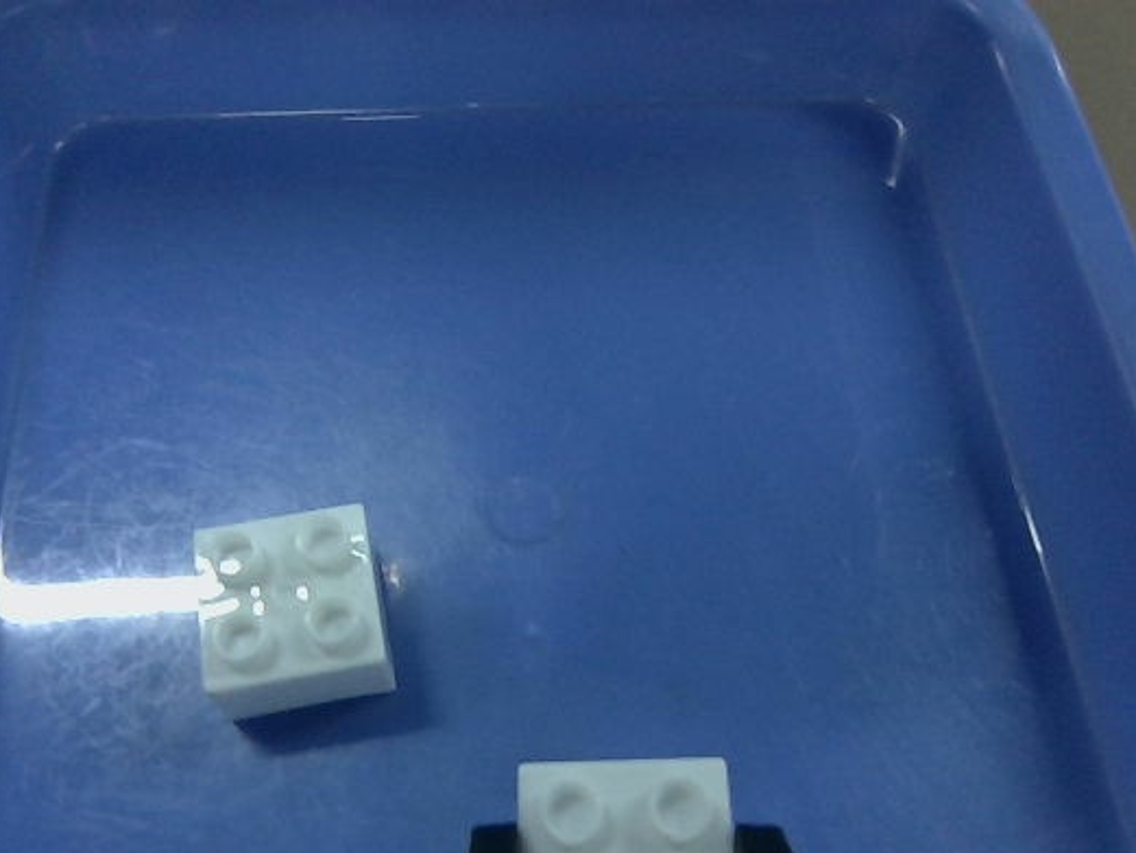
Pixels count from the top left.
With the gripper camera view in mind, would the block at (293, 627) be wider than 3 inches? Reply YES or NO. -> NO
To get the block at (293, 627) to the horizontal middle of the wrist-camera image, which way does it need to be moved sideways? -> right
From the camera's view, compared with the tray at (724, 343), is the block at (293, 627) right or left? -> left
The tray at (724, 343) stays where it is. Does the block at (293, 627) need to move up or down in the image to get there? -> up
